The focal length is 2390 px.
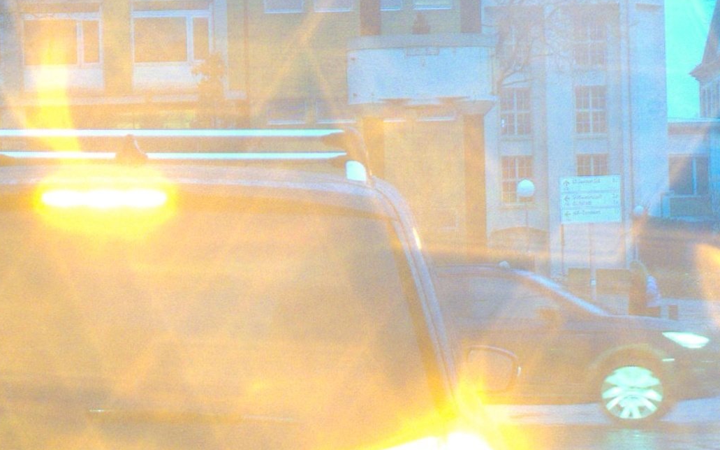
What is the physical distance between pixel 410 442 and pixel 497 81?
5224 centimetres

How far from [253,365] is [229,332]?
0.08 meters

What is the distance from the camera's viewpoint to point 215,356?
4.76 m

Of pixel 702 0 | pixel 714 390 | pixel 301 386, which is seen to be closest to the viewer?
pixel 301 386

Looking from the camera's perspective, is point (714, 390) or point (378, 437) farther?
point (714, 390)

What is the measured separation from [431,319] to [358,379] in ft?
0.62

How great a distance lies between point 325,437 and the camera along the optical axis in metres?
4.73

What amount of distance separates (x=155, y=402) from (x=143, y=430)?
77 mm

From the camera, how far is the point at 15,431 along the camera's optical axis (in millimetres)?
4730

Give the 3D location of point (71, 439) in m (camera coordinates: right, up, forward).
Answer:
(-0.57, -0.42, 4.74)

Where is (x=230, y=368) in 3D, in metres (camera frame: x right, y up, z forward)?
(-0.26, -0.28, 4.76)

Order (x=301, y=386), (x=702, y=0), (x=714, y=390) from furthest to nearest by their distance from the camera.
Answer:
1. (x=702, y=0)
2. (x=714, y=390)
3. (x=301, y=386)

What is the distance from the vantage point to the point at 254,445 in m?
4.75

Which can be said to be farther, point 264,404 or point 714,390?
point 714,390

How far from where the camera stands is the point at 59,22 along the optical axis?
12921 millimetres

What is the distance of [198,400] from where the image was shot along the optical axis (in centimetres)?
476

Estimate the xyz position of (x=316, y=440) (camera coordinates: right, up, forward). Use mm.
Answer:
(-85, -421, 4694)

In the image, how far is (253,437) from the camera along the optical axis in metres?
4.73

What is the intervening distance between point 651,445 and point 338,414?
26.3 ft

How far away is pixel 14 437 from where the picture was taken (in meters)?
4.75

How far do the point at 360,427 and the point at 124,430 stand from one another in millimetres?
469

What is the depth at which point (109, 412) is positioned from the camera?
475 centimetres
